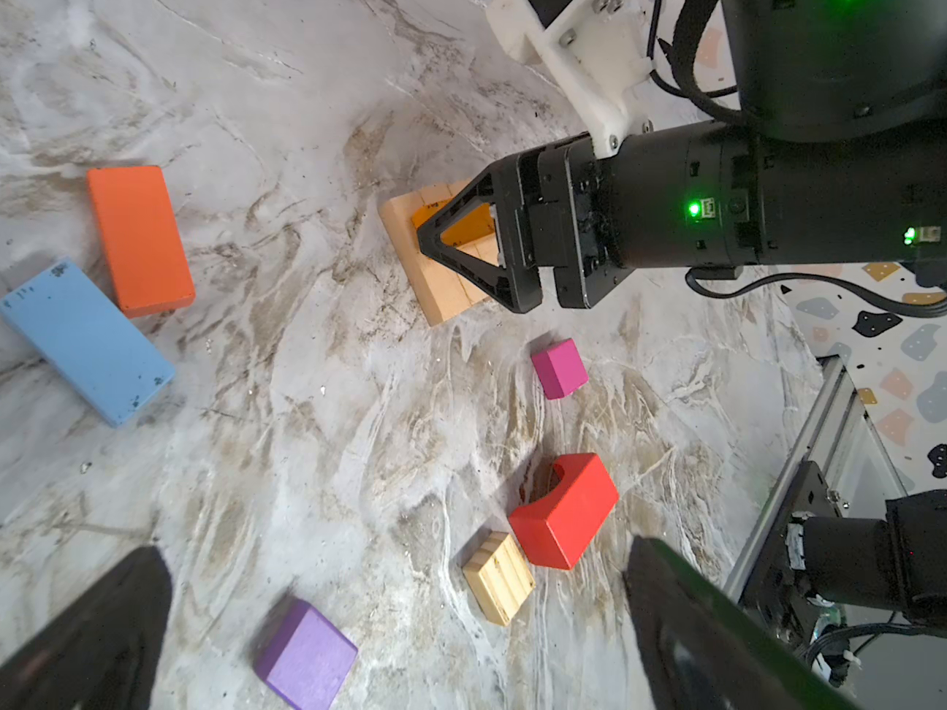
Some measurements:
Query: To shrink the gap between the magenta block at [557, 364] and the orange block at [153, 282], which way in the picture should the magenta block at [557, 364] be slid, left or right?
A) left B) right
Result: A
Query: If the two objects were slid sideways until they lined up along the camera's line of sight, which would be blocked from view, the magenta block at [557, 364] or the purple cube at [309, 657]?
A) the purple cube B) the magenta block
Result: B
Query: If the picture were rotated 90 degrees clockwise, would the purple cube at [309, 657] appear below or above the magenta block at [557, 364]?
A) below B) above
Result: B
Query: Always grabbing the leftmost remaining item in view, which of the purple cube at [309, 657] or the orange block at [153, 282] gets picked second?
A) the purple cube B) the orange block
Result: A
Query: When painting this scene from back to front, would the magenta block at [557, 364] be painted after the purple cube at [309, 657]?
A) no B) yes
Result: A
